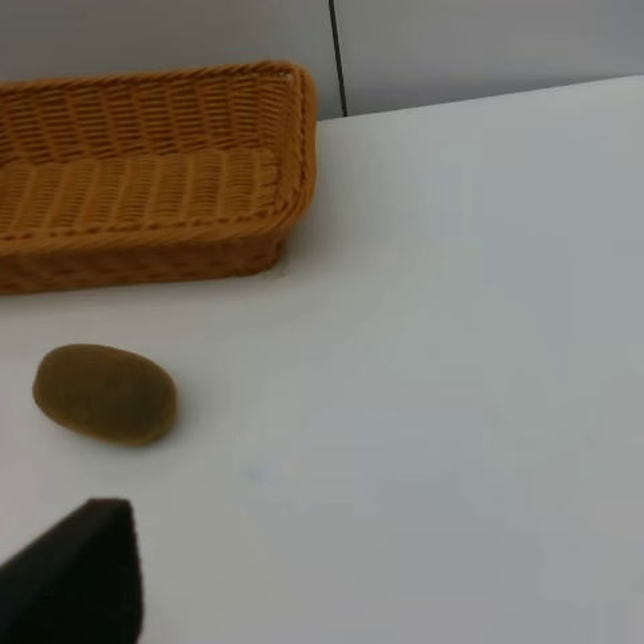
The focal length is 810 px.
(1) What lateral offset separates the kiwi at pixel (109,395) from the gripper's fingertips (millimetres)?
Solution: 155 mm to the left
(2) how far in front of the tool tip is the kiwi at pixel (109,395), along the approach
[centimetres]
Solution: 28.6 cm
